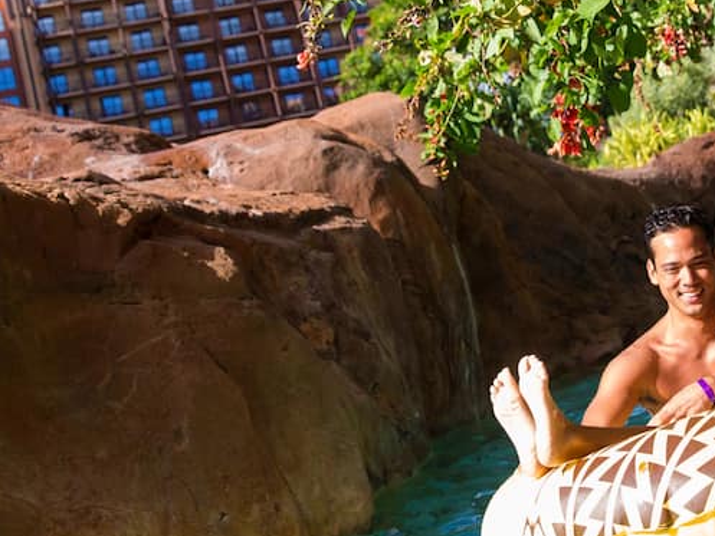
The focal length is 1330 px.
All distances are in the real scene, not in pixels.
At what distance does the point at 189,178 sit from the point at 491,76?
3.68m

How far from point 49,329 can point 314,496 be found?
139 cm

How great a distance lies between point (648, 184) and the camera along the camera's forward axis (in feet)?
48.9

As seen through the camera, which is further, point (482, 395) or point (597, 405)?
point (482, 395)

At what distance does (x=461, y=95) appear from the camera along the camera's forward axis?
6.06 meters

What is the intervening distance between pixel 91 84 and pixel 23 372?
6550 centimetres

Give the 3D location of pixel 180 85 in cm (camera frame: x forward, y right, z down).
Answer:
(6963, -910, -945)

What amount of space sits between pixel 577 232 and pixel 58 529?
818 centimetres

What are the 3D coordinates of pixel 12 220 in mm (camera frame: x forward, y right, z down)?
(5900, -1492, -207)

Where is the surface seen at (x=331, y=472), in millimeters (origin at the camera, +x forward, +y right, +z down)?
(6237, -117, 950)

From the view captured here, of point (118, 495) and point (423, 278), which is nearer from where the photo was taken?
point (118, 495)

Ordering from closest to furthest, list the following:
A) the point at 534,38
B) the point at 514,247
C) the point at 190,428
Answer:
the point at 534,38 < the point at 190,428 < the point at 514,247

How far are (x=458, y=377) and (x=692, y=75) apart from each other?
76.3ft

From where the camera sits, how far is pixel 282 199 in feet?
27.2

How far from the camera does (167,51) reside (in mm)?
69462

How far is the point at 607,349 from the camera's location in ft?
37.0

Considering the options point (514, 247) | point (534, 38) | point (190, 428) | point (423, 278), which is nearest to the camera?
point (534, 38)

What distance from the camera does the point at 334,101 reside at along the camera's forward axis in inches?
2764

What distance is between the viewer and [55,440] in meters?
5.47

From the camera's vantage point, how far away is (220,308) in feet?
20.8

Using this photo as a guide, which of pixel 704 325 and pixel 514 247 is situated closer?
pixel 704 325

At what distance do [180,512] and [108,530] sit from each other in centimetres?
34

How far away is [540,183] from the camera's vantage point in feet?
41.2
